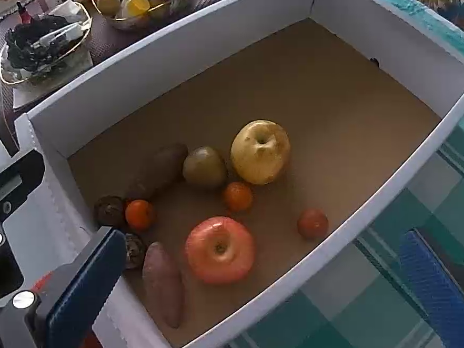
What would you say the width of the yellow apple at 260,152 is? The true width of the yellow apple at 260,152 is 2.4 inches.
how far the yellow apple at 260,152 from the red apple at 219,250 A straight line from the yellow apple at 260,152 to the red apple at 219,250 would be 4.2 inches long.
